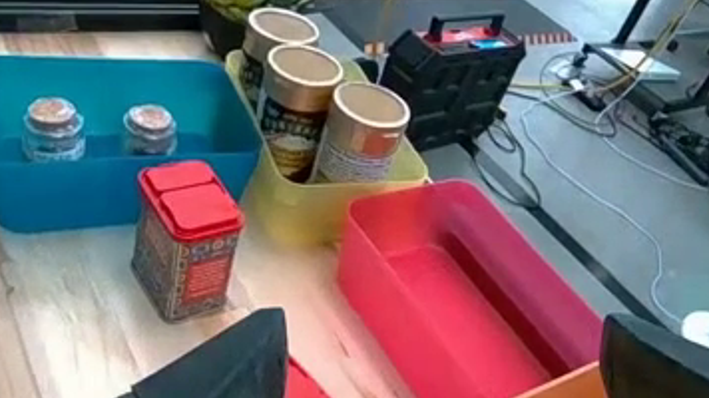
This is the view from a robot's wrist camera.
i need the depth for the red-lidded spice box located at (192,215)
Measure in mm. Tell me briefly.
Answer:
From the lens, the red-lidded spice box located at (192,215) is about 380 mm away.
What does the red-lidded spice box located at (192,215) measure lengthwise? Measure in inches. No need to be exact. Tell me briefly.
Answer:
The longest measurement of the red-lidded spice box located at (192,215) is around 4 in.
